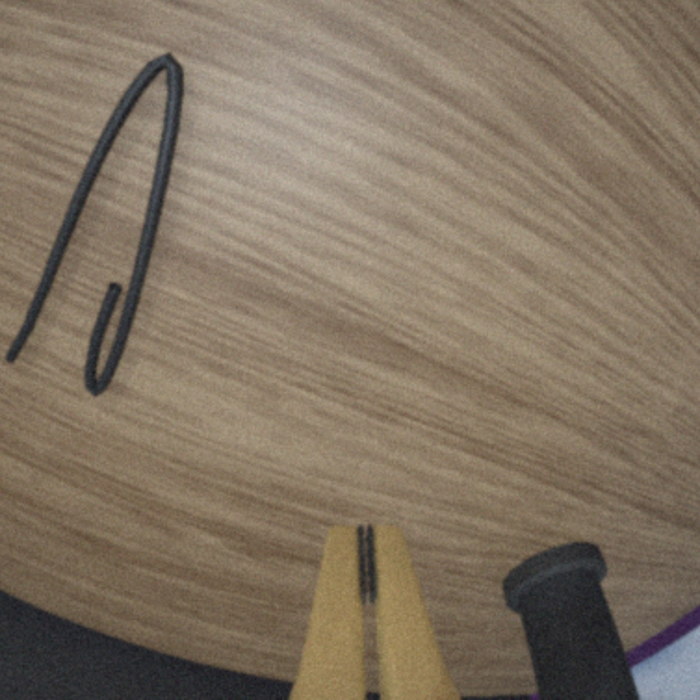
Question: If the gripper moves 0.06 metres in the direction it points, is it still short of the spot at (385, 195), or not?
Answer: yes

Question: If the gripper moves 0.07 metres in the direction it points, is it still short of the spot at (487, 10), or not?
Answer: yes

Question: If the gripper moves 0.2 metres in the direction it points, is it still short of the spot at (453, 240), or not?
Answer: no

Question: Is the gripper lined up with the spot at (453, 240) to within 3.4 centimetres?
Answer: no

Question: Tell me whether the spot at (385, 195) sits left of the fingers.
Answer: no

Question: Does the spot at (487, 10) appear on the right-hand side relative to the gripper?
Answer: yes

